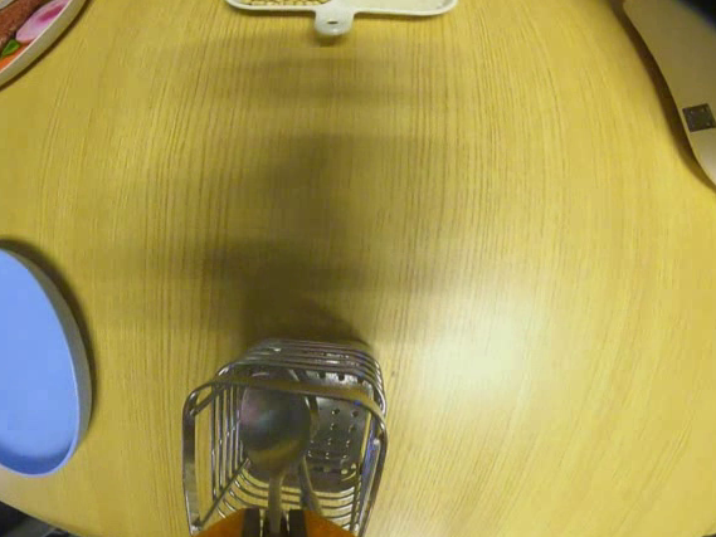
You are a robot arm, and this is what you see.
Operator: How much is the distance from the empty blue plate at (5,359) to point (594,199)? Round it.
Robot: 44 centimeters.
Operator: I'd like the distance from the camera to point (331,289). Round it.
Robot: 22 centimeters.
